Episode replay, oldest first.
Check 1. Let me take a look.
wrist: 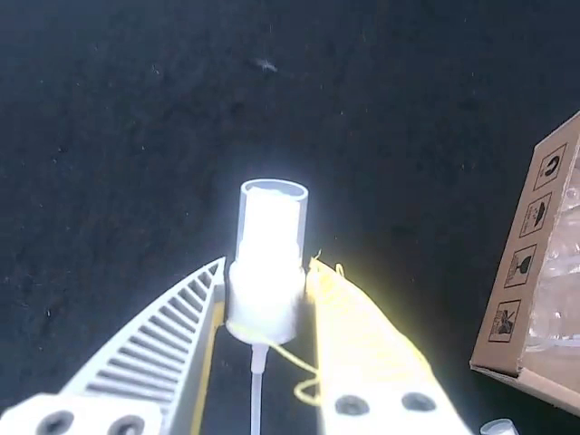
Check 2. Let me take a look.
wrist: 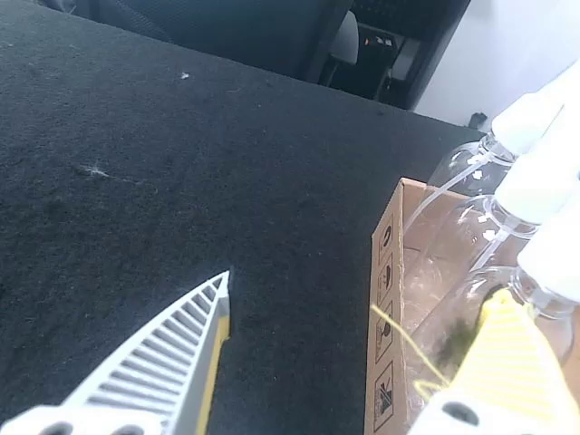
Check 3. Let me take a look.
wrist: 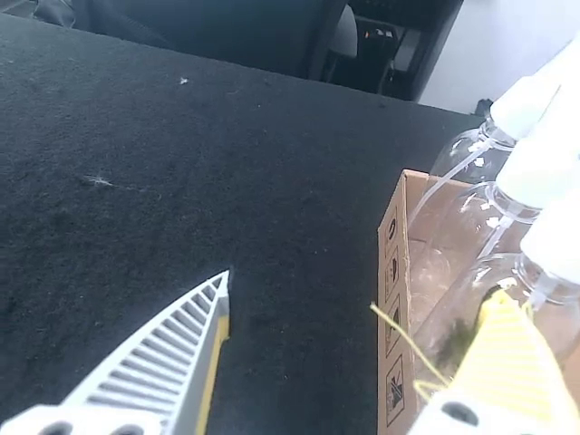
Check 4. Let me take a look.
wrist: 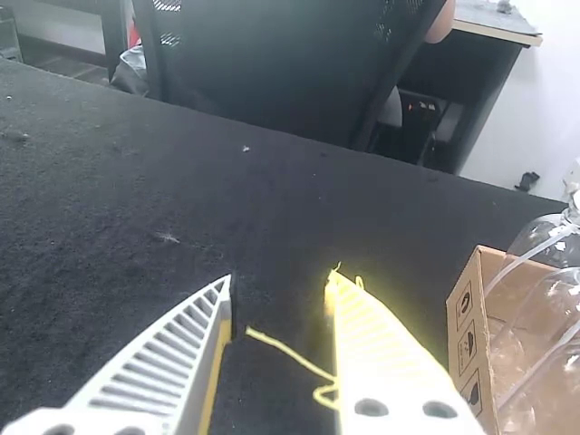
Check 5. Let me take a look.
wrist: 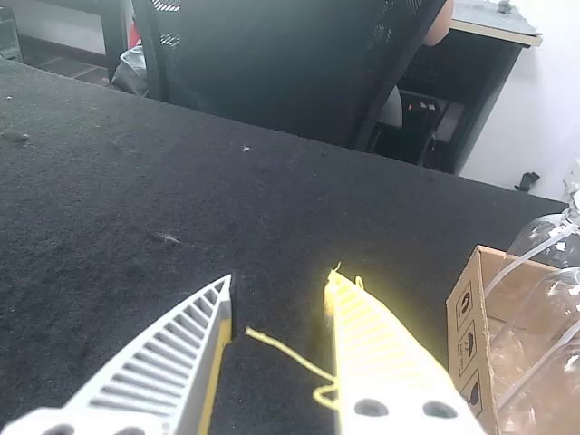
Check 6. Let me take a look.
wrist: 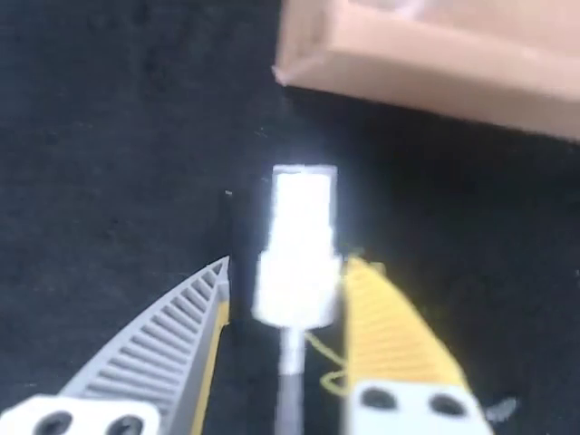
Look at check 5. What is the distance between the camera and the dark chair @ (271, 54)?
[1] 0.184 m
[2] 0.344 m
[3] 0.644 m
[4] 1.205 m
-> 3
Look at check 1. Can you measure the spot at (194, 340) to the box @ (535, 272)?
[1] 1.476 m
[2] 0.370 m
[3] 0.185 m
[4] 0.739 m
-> 3
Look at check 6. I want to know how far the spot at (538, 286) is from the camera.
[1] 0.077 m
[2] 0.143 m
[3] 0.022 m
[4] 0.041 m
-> 2
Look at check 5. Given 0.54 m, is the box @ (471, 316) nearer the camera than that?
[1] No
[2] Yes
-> 2
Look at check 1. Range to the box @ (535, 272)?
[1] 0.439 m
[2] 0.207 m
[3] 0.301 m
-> 2
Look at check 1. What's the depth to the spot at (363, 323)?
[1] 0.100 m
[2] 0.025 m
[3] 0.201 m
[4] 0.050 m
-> 1
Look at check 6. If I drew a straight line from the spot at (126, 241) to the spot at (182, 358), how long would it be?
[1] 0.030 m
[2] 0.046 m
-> 2
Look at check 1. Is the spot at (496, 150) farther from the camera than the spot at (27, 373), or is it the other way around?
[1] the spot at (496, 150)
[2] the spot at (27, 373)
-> 1
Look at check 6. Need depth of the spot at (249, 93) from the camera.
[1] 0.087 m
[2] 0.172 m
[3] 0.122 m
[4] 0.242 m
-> 3
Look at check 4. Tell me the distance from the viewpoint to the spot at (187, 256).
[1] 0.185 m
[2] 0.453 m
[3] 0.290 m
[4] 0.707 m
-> 3
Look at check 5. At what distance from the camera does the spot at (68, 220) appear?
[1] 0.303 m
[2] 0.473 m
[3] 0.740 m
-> 1
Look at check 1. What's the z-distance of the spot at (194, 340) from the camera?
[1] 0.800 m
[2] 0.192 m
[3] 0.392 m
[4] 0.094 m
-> 4
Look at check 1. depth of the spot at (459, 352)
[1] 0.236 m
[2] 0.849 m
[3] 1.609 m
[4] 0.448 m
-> 1
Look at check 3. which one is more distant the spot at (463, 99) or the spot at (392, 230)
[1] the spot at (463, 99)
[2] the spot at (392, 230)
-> 1
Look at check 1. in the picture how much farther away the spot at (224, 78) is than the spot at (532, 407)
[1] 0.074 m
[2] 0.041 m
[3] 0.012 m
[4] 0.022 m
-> 1
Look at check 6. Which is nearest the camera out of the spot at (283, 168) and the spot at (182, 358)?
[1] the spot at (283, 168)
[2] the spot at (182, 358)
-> 2
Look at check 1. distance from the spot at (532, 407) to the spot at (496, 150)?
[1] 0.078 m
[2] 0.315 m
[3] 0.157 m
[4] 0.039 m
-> 3
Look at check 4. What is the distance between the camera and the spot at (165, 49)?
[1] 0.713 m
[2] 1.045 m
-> 1
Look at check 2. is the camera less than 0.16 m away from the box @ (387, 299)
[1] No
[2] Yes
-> 1
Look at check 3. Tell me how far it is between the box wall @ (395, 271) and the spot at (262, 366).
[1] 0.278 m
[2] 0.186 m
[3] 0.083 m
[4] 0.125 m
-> 3
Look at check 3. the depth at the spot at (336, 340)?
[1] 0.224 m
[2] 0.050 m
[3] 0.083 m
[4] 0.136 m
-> 1
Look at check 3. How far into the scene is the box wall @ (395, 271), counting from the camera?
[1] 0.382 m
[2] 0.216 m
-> 2
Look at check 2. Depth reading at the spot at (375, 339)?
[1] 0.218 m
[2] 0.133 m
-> 1
